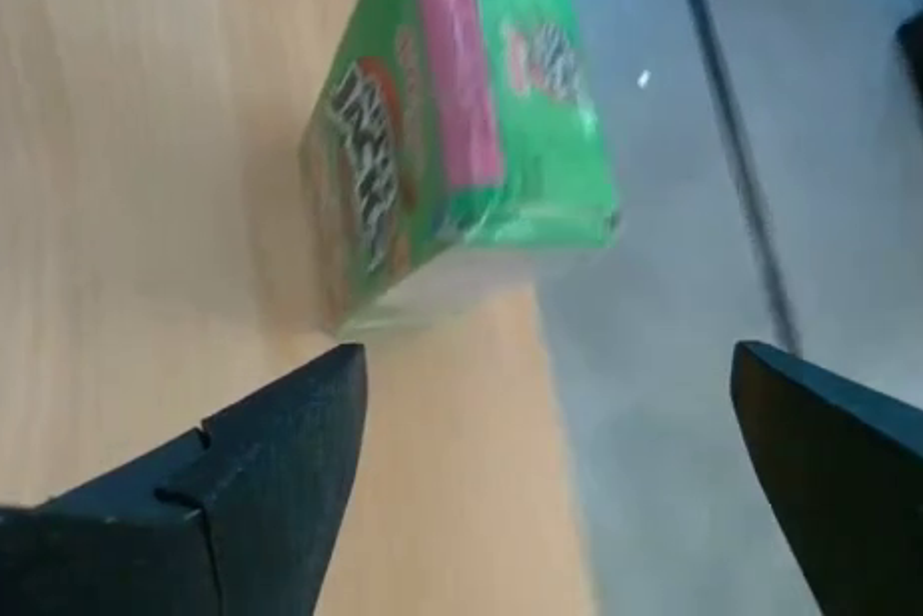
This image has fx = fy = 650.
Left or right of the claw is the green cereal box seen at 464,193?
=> left
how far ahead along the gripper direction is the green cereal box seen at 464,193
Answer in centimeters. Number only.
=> 2.9
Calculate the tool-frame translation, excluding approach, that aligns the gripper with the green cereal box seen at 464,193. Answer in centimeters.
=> left: 1.7, up: 2.2
